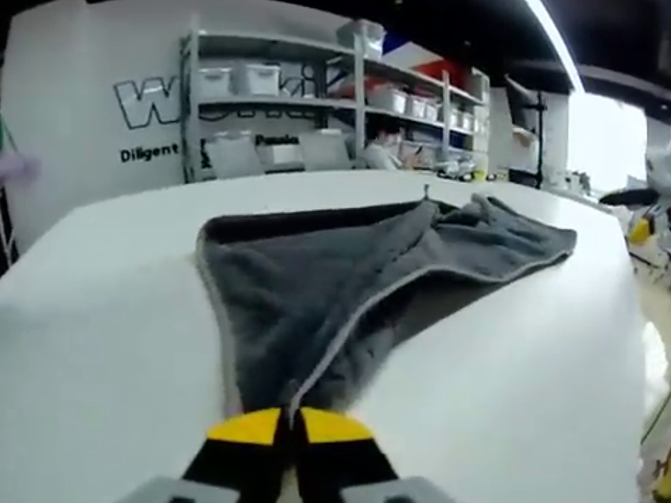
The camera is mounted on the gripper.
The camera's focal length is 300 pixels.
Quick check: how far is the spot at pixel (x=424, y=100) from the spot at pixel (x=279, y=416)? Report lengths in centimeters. approx 378.6 centimeters
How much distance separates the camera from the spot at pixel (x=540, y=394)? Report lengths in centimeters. Estimated at 13.5 centimeters.
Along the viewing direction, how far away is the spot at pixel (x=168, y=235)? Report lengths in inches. Estimated at 15.8 inches.
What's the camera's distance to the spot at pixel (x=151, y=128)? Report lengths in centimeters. I'd say 204.0 centimeters.
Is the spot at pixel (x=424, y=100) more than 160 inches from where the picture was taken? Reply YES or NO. NO
